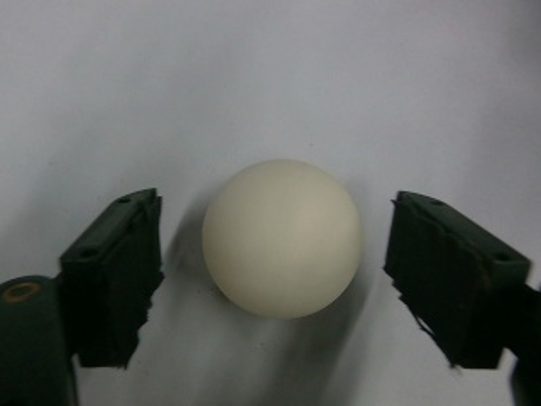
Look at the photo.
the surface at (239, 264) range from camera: 81 millimeters.
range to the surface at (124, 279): 70 millimeters.
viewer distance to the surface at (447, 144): 133 millimeters.
